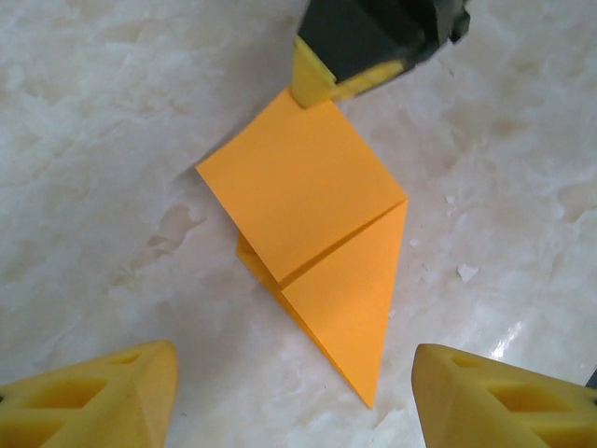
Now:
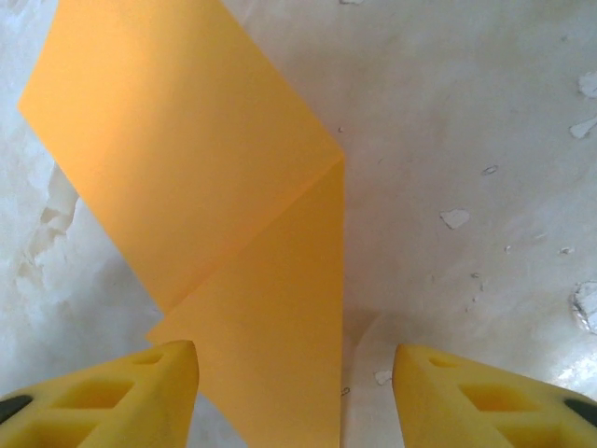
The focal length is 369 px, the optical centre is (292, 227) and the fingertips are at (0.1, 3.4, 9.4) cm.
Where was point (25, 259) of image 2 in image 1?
[124, 272]
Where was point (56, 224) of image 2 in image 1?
[164, 246]
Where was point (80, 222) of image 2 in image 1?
[190, 245]
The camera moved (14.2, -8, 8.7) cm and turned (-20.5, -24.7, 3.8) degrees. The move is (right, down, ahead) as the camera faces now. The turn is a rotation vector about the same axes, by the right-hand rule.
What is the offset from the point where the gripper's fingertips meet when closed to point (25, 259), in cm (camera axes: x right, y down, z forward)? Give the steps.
Same point in image 1: (124, 272)
Lens distortion: small
Without the rotation = (124, 272) rotated by (20.5, 24.7, -3.8) degrees = (292, 143)
Parallax in x = 292 - 25 = 267 px
Pixels from centre = 292 - 292 = 0 px
Depth = (focal length × move right - pixels from centre × move ahead) / parallax = (369 × 14.2 - 0 × 8.7) / 267 = (5239.8 - 0) / 267 = 5239.8 / 267 = 19.6 cm
Right of the camera ≈ -14.4 cm
Down from the camera ≈ 1.7 cm
Offset = (right, down, depth) - fingertips = (-14.4, 1.7, 19.6) - (0.1, 3.4, 9.4) = (-14.5, -1.7, 10.2) cm
Between the fingers? no
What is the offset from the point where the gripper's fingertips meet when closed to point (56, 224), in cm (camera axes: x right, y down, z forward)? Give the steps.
Same point in image 1: (164, 246)
Lens distortion: small
Without the rotation = (164, 246) rotated by (20.5, 24.7, -3.8) degrees = (325, 114)
Parallax in x = 325 - 56 = 269 px
Pixels from centre = 325 - 292 = 33 px
Depth = (focal length × move right - pixels from centre × move ahead) / parallax = (369 × 14.2 - 33 × 8.7) / 269 = (5239.8 - 287.1) / 269 = 4952.7 / 269 = 18.4 cm
Right of the camera = (x - centre x) × depth / focal length = (56 - 292) × 18.4 / 369 = -11.8 cm
Down from the camera = (y - centre y) × depth / focal length = (224 - 227) × 18.4 / 369 = -0.1 cm
Offset = (right, down, depth) - fingertips = (-11.8, -0.1, 18.4) - (0.1, 3.4, 9.4) = (-11.9, -3.5, 9.0) cm
Between the fingers? no
